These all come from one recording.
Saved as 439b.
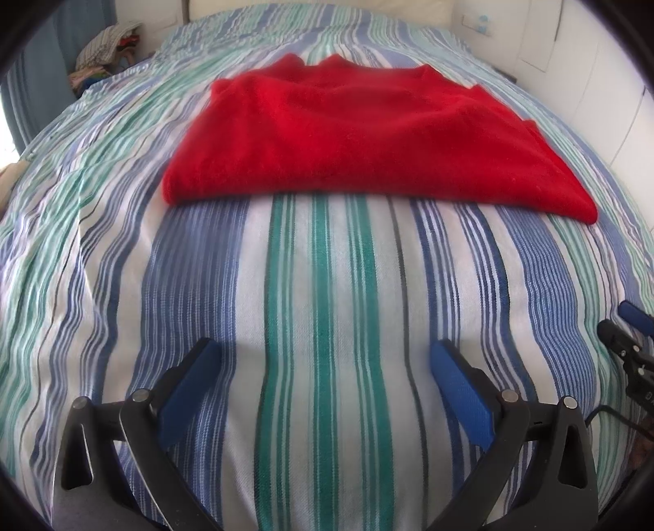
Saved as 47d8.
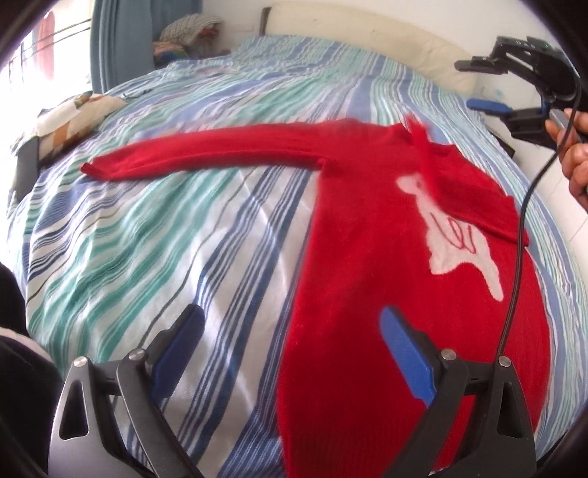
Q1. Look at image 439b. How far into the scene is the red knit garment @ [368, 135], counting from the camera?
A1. approx. 12.2 centimetres

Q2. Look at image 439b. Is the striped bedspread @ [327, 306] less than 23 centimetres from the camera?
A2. yep

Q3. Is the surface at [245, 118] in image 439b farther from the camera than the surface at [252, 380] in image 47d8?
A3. yep

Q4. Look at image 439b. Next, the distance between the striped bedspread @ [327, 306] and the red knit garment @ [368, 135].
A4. approx. 9.4 centimetres

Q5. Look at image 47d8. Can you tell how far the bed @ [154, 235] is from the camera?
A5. approx. 16.6 centimetres

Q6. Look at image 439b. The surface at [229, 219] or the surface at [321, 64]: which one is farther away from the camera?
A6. the surface at [321, 64]

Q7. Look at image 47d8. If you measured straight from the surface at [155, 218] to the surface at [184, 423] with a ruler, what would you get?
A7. approx. 16.5 centimetres

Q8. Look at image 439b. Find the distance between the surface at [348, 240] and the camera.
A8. approx. 11.2 centimetres

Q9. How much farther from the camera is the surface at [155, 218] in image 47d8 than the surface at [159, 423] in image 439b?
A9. 12.8 centimetres

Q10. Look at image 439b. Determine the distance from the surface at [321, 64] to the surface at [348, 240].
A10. approx. 27.1 centimetres

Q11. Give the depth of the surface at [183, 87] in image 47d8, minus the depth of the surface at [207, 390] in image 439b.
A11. 41.0 centimetres

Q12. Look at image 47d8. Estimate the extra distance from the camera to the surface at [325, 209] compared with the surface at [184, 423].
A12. approx. 11.8 centimetres

